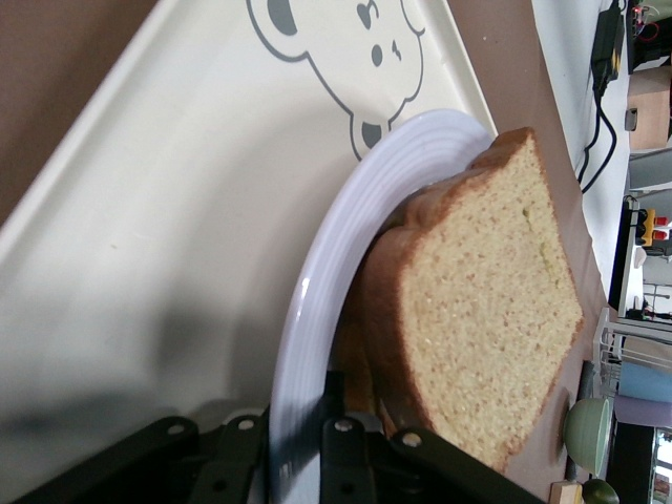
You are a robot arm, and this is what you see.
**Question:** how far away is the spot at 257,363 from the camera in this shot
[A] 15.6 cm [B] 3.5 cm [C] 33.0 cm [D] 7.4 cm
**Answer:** [A] 15.6 cm

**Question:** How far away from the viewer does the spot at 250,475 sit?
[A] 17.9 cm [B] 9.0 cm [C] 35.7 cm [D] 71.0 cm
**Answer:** [B] 9.0 cm

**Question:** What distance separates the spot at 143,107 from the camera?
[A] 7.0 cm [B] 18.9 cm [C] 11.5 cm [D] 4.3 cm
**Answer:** [C] 11.5 cm

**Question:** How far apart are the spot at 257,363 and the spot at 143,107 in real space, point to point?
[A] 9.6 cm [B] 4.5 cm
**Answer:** [A] 9.6 cm

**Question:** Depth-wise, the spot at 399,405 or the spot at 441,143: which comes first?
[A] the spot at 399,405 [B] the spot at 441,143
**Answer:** [A] the spot at 399,405

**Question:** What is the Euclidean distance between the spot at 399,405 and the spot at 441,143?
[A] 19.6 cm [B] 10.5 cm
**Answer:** [B] 10.5 cm

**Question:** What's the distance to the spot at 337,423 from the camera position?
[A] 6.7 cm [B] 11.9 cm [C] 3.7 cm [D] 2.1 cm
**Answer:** [B] 11.9 cm

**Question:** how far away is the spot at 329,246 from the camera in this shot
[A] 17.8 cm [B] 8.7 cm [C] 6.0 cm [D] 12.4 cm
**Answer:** [D] 12.4 cm

